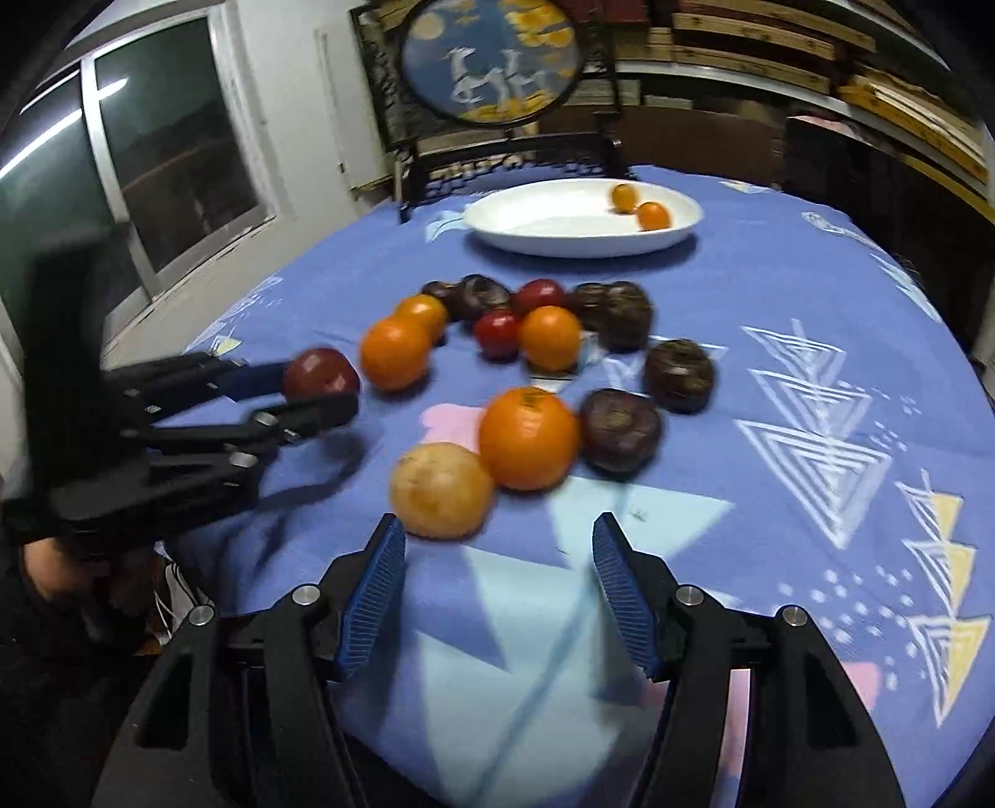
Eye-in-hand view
Is the yellow fruit small enough across to fit a 98 mm opening? Yes
